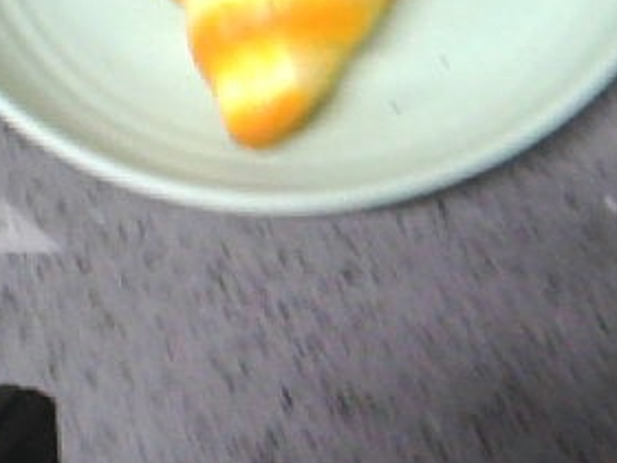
Operator: Point x=3, y=179 is how far from the camera? I need it in metres.
Robot: 0.267
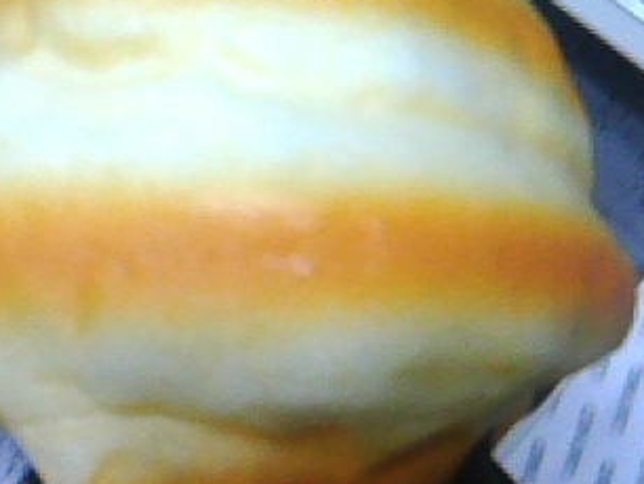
Operator: Point x=320, y=232 is how far from the camera? I need it in metres.
Robot: 0.076
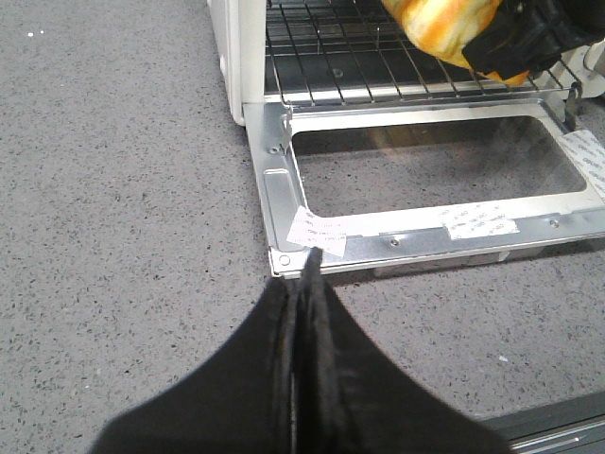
Operator: Point x=495, y=407 is how far from the camera? I need it in metres.
Robot: 0.272
